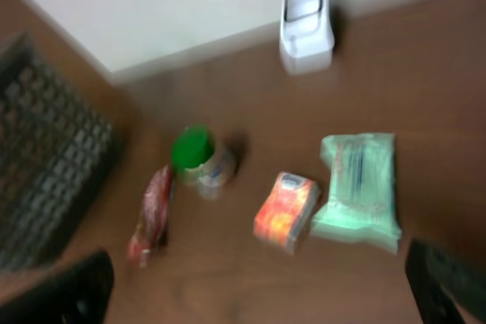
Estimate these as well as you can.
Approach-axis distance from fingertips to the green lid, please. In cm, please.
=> approximately 30.4 centimetres
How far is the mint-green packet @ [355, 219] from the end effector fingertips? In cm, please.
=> approximately 23.1 centimetres
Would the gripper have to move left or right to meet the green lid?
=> left
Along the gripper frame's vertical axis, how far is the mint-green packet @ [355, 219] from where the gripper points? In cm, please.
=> down by 10.7 centimetres
